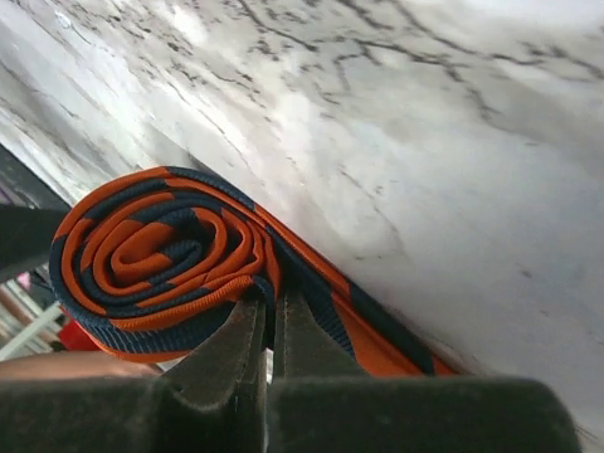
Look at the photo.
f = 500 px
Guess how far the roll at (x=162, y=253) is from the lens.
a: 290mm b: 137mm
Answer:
b
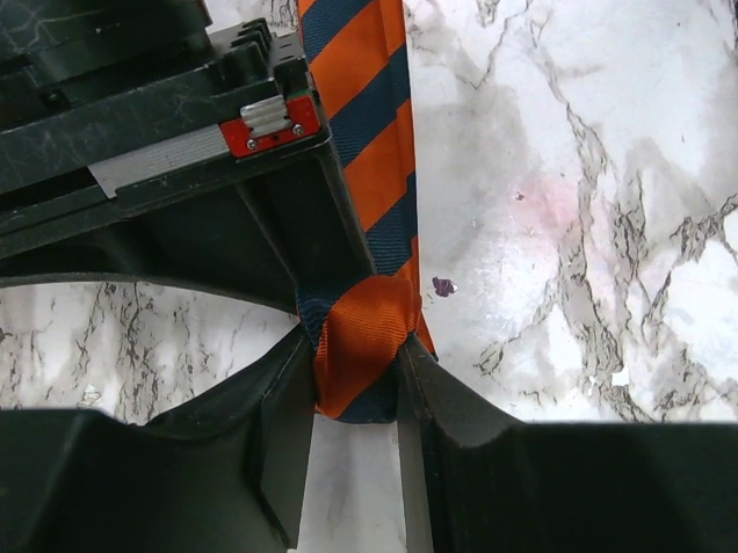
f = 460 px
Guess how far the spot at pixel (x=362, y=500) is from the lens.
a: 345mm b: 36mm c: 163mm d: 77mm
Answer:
c
